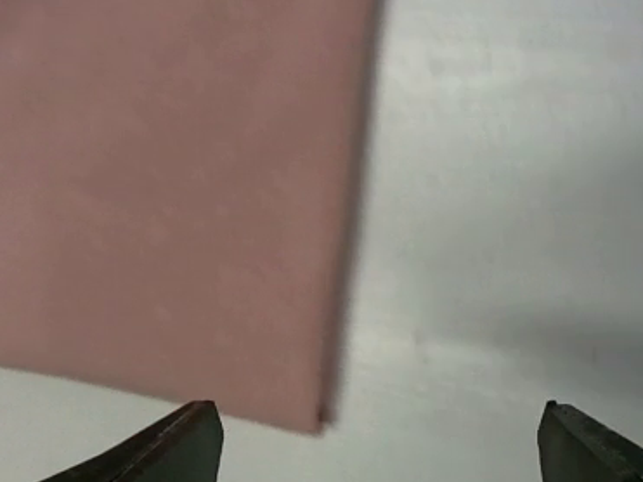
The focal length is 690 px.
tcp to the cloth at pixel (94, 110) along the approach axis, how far 12.5cm
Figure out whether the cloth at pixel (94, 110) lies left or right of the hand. Left
